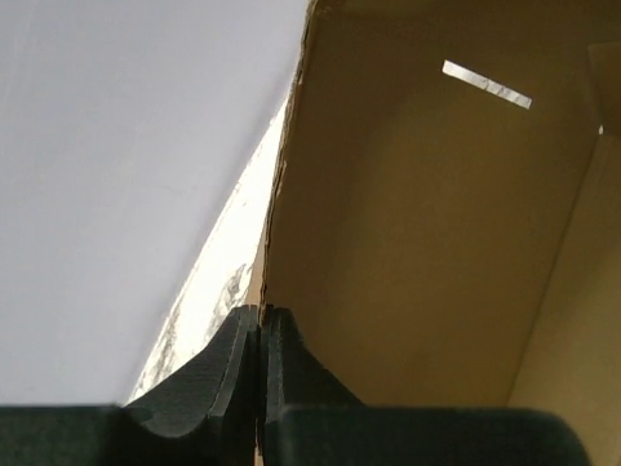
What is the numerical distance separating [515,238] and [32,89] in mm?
392

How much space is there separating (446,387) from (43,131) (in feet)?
1.30

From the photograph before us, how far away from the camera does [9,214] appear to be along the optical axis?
463 mm

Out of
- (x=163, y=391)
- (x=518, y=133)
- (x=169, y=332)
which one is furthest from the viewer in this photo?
(x=169, y=332)

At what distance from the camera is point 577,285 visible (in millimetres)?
249

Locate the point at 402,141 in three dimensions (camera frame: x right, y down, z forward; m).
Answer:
(0.033, -0.033, 0.185)

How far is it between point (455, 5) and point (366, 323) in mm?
119

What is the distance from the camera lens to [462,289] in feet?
0.73

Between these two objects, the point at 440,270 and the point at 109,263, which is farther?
the point at 109,263

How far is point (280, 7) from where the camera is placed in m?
0.48

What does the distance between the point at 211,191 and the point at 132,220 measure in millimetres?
90

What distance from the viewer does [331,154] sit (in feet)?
0.57

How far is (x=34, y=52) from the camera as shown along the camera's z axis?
401 mm

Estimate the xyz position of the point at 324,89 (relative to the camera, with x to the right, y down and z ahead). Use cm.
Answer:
(0.4, -4.6, 16.6)

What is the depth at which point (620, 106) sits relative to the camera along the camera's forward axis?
22.7 centimetres

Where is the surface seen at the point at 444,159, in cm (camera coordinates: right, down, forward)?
(5.1, -2.8, 19.6)

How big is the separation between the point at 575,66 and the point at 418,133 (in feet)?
0.27

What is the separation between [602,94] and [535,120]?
0.04m

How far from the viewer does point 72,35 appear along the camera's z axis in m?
0.41

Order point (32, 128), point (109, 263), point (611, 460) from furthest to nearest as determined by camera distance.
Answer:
point (109, 263) > point (32, 128) > point (611, 460)

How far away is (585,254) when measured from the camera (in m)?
0.25

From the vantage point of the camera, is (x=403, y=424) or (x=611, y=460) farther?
(x=611, y=460)

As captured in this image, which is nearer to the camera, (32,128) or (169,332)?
(32,128)
